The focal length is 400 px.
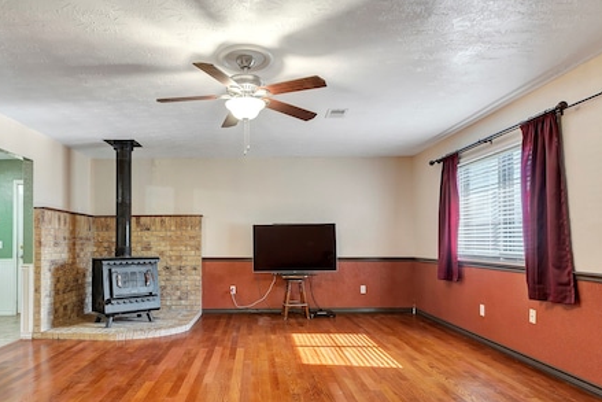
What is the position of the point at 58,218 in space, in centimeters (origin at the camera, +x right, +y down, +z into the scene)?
(-308, 22, 477)

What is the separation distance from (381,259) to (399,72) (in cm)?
370

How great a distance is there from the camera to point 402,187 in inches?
257

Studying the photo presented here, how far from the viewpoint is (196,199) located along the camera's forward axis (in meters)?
6.12

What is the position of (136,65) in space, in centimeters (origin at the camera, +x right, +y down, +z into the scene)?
(-120, -98, 286)

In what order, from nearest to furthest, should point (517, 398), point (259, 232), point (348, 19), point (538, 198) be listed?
point (348, 19) < point (517, 398) < point (538, 198) < point (259, 232)

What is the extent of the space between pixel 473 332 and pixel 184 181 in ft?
14.3

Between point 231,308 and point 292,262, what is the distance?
122 centimetres

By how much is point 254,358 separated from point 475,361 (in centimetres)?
203

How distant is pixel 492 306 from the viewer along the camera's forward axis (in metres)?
4.39

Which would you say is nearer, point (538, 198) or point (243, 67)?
point (243, 67)

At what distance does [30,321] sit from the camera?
4258mm

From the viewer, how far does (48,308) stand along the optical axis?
4.42 meters

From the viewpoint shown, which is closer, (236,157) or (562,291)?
(562,291)

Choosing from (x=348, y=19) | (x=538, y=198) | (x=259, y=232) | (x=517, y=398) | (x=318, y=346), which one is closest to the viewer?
(x=348, y=19)

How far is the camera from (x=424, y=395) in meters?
2.94

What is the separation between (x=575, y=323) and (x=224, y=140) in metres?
3.93

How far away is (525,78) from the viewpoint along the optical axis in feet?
11.6

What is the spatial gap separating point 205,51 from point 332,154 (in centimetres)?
365

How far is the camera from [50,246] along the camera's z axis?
4.51 meters

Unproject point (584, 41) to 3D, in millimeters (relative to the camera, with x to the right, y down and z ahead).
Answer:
(1796, -1012, 2943)

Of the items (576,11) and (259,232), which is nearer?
(576,11)

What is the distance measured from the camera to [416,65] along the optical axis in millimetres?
3168
